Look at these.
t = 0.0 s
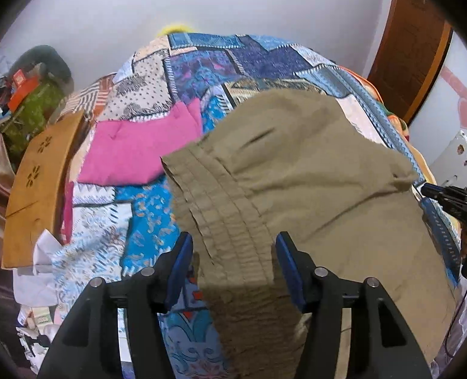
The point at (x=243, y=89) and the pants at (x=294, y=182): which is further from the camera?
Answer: the point at (x=243, y=89)
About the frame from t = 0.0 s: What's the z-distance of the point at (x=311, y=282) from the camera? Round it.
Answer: The depth is 3 inches.
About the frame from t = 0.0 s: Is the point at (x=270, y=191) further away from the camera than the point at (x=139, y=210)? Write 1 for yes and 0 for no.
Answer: 0
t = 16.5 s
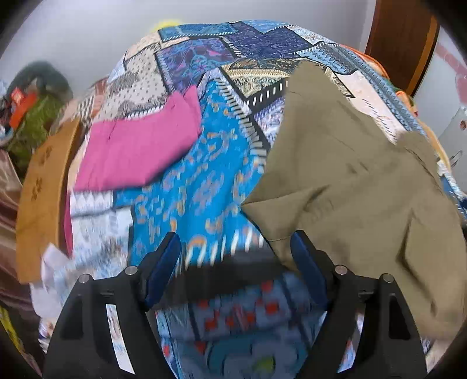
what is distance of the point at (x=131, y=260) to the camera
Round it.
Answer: The camera is 7 inches from the point at (x=131, y=260).
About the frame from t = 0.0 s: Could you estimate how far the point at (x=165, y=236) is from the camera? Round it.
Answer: Roughly 7 inches.
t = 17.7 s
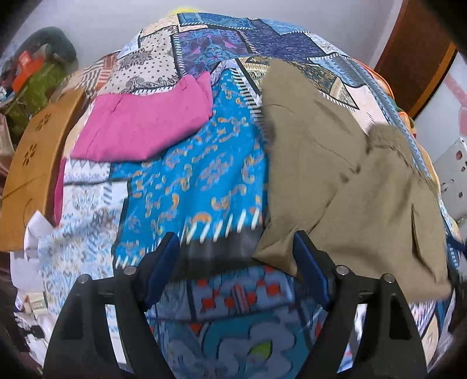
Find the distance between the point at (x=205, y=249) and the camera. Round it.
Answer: It's 5 inches away.
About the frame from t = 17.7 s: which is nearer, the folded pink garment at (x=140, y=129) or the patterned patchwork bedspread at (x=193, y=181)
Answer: The patterned patchwork bedspread sits closer.
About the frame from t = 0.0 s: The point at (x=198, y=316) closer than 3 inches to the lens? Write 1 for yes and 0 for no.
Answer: 0
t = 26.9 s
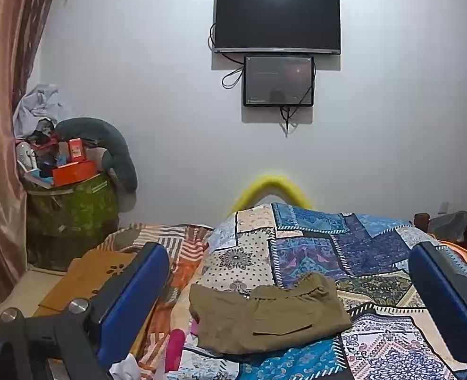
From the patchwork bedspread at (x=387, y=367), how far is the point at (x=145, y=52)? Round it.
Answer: 73 inches or so.
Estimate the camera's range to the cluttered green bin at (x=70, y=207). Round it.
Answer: It's 55 inches away.
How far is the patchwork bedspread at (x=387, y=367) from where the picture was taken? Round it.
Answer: 14 inches or so.
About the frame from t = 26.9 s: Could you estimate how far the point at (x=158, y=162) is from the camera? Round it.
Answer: About 70 inches from the camera.
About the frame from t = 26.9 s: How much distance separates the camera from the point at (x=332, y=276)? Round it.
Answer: That's 28 inches.
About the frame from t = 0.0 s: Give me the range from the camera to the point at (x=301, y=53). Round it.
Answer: Somewhere near 17 inches.
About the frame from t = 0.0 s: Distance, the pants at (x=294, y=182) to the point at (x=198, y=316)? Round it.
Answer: Close to 6 inches.
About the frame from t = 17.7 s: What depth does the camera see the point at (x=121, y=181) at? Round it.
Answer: Depth: 9 inches.
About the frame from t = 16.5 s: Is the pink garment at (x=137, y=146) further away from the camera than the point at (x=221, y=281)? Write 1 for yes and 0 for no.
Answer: 1
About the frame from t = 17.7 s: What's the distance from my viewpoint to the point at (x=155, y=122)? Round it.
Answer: About 10 inches.
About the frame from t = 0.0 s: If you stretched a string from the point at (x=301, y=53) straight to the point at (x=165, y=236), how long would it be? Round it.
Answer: That's roughly 24 inches.
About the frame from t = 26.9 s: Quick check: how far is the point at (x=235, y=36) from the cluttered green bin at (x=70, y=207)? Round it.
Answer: About 51 inches apart.
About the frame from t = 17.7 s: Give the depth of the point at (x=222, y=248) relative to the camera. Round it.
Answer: Depth: 5 inches.
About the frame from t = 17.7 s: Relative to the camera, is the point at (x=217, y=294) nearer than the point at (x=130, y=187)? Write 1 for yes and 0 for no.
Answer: 1
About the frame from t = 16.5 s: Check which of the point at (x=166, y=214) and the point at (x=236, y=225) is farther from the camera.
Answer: The point at (x=166, y=214).
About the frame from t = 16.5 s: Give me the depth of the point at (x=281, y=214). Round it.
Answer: That's 5 inches.
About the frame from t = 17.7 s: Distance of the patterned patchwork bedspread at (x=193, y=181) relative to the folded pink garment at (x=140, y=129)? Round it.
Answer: It's about 6 inches.
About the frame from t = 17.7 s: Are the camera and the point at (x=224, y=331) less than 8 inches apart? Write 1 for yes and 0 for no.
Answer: 1
